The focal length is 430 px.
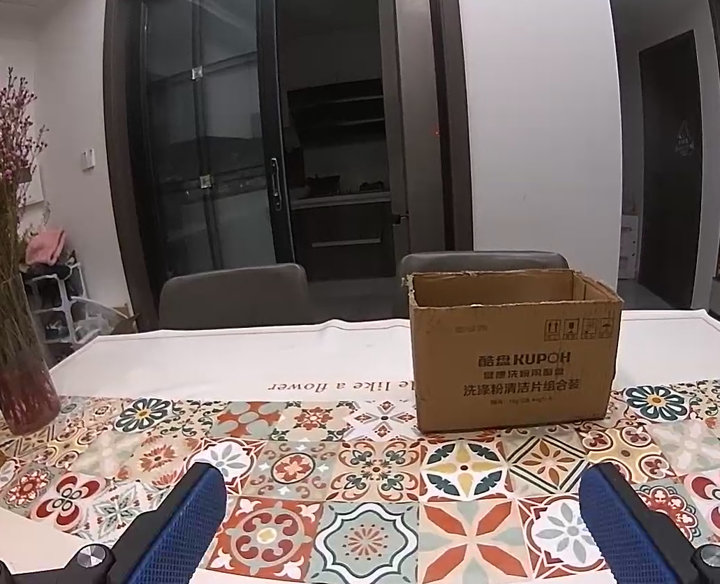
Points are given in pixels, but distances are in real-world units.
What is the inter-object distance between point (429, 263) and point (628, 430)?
0.543 m

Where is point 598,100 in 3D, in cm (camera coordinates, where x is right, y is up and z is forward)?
(85.8, 74.7, 131.2)

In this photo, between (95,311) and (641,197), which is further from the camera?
(641,197)

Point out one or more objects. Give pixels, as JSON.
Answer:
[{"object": "patterned tile band", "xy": [380, 498]}]

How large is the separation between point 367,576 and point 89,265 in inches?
84.06

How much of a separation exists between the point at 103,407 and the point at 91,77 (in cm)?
180.7

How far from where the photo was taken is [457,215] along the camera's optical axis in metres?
1.550

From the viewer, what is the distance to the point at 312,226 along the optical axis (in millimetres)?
3664

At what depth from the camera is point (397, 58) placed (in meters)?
1.635

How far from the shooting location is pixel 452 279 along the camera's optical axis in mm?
559

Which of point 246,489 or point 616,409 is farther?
point 616,409

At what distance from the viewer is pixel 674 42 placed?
2.141 metres

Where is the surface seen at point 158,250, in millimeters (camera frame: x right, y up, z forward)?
(-978, 219, 1918)

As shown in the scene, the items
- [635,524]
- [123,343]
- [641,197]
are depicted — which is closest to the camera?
[635,524]

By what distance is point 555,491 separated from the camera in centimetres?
34.8

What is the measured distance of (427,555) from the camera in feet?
0.989

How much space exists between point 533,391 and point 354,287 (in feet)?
10.337

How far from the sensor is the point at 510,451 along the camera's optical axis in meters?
0.420
